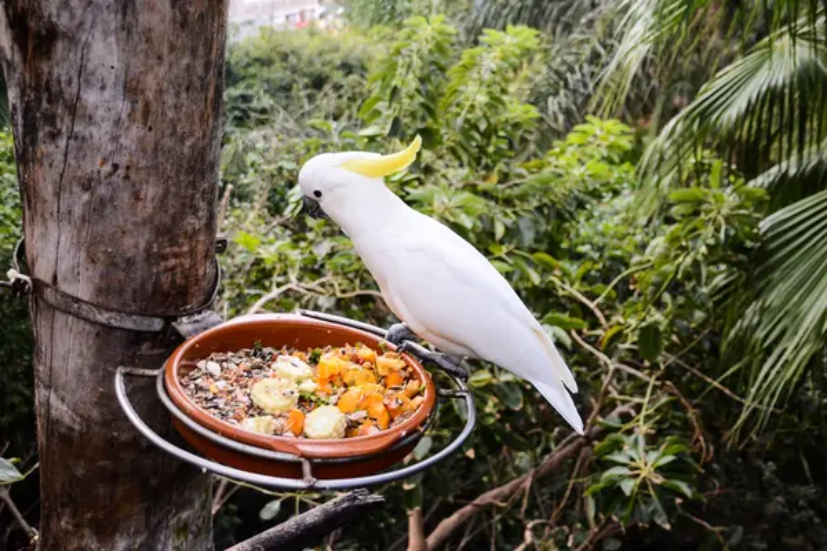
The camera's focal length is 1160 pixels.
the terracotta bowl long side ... 27 centimetres
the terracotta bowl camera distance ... 111 centimetres
